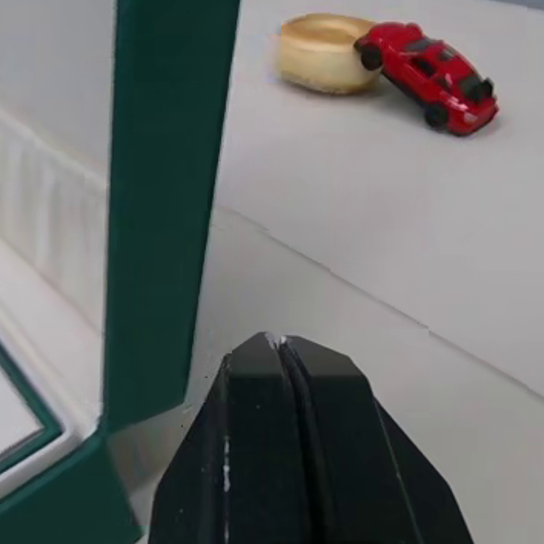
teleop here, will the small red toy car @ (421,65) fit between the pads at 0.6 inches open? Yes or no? No
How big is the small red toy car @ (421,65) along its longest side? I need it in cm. Around 10 centimeters, longest side.
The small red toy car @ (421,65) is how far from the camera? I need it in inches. About 15 inches from the camera.
